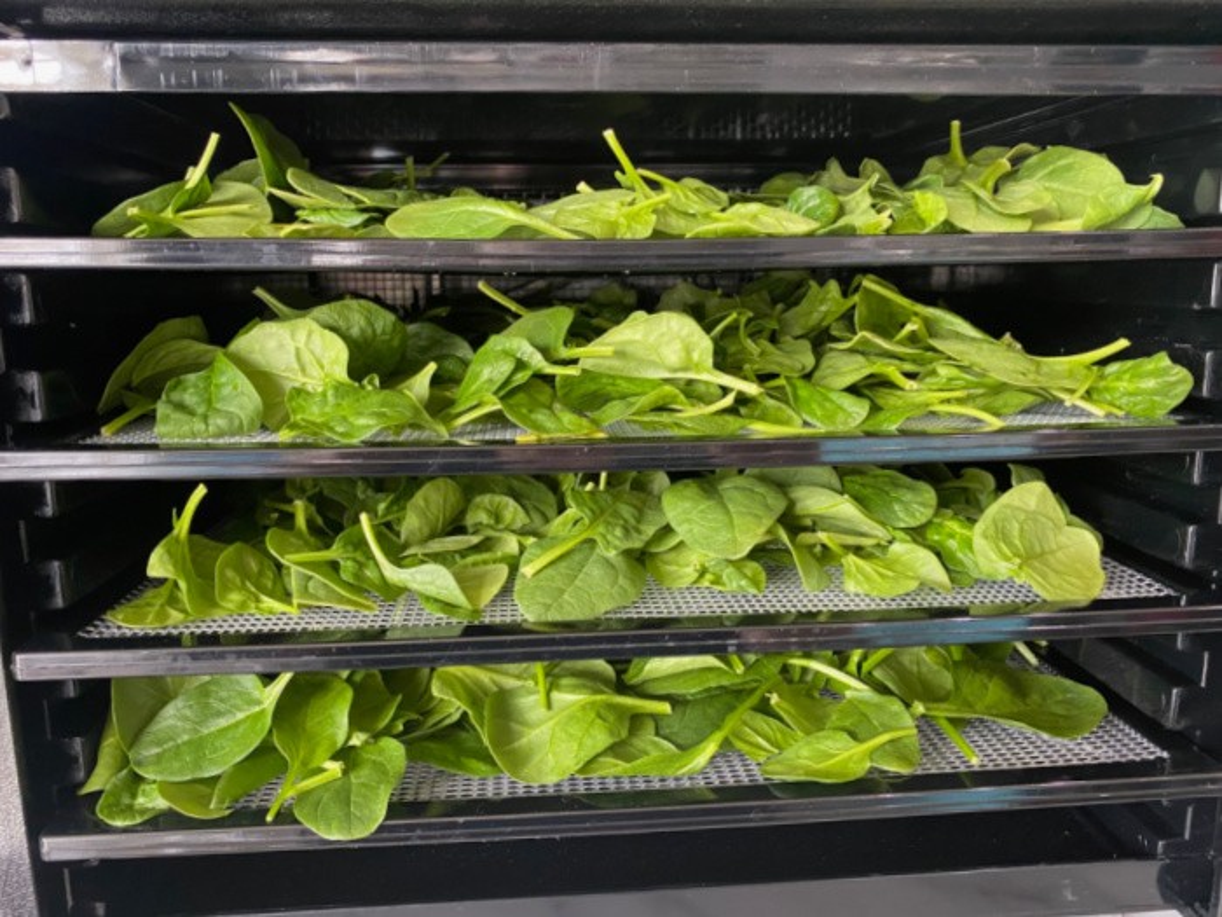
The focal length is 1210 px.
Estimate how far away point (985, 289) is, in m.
0.525
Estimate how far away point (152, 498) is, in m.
0.456
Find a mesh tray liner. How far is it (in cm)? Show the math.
Pixel: (639, 610)
Opposite edges: (89, 627), (1172, 592)
Size in the image = sqrt((1172 - 89)^2 + (627 - 592)^2) = 1084 px
True size ≈ 36.3 cm
Distance from the camera = focal length * true size / size in the image = 1210 * 36.3 / 1084 = 40.5 cm
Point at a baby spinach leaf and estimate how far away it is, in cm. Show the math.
Pixel: (466, 220)
Opposite edges: (386, 217), (576, 236)
Size in the image = sqrt((576 - 386)^2 + (236 - 217)^2) = 191 px
True size ≈ 6.0 cm
Distance from the camera = focal length * true size / size in the image = 1210 * 6.0 / 191 = 38.0 cm
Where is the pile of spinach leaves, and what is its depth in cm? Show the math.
Pixel: (622, 369)
Opposite edges: (107, 386), (1180, 369)
Size in the image = sqrt((1180 - 107)^2 + (386 - 369)^2) = 1073 px
True size ≈ 35.2 cm
Distance from the camera = focal length * true size / size in the image = 1210 * 35.2 / 1073 = 39.7 cm
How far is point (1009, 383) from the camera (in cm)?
39.8
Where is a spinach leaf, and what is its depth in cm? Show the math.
Pixel: (1020, 699)
Opposite edges: (922, 703), (1105, 713)
Size in the image = sqrt((1105 - 922)^2 + (713 - 703)^2) = 183 px
True size ≈ 6.6 cm
Distance from the camera = focal length * true size / size in the image = 1210 * 6.6 / 183 = 43.6 cm
